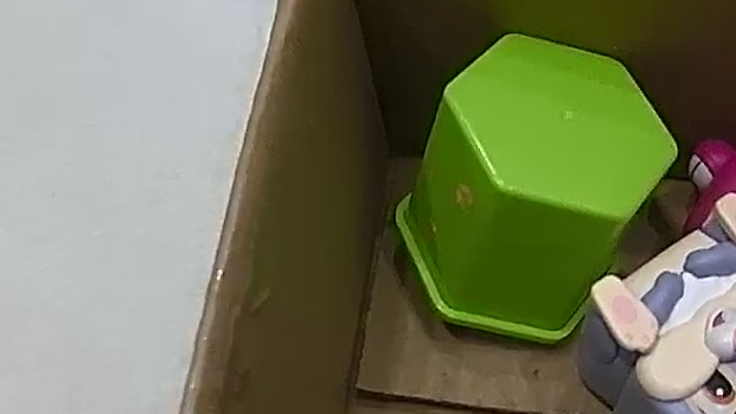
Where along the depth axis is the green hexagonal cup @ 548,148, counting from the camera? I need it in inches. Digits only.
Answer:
6.3
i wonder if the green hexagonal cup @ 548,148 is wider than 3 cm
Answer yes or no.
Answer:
Yes
